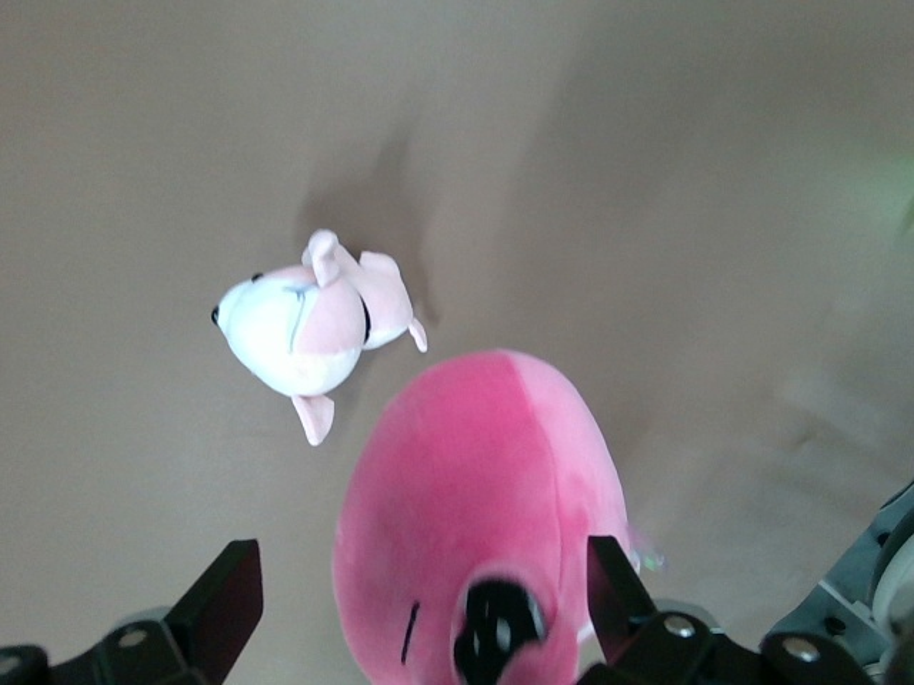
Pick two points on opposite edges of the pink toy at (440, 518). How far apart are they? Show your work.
True size ≈ 12.4 cm
Opposite edges: (340, 518), (626, 518)
Size in the image = 626 - 340 = 286 px
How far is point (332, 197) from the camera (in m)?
0.531
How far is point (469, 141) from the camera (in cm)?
51.8
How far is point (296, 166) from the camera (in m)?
0.518
